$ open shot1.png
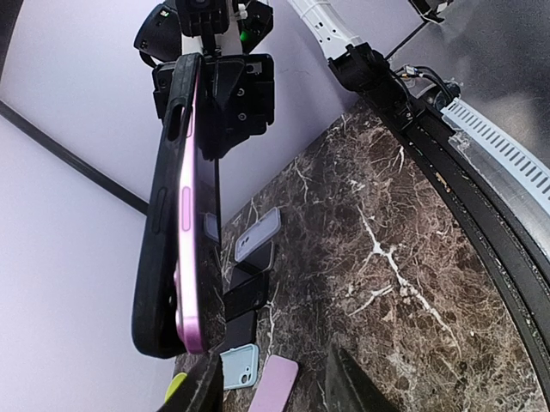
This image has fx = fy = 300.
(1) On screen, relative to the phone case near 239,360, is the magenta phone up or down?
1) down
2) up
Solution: 2)
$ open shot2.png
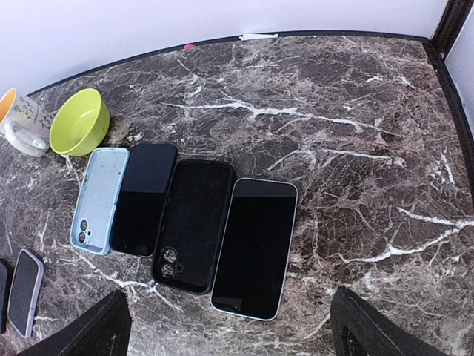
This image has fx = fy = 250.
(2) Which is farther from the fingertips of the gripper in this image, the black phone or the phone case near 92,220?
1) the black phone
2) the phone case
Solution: 2)
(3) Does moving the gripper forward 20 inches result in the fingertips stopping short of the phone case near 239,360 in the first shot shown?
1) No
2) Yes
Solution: 1)
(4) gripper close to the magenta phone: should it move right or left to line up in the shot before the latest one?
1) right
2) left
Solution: 2)
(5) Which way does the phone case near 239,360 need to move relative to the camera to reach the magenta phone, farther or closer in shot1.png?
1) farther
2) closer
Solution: 2)
